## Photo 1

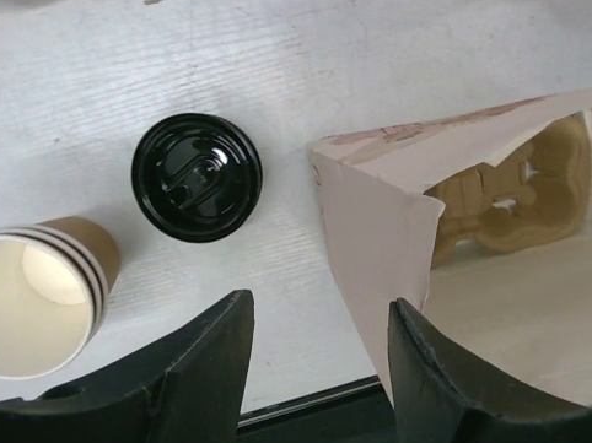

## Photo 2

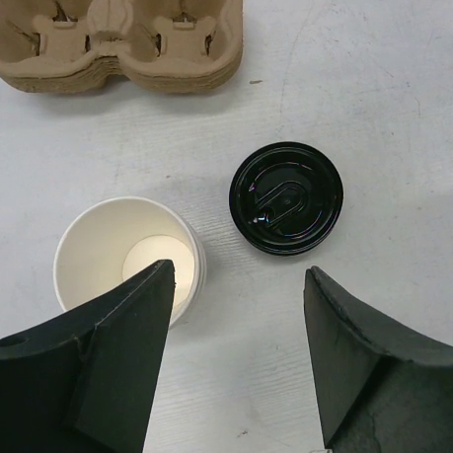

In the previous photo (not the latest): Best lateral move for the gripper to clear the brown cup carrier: left.
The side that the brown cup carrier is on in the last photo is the left.
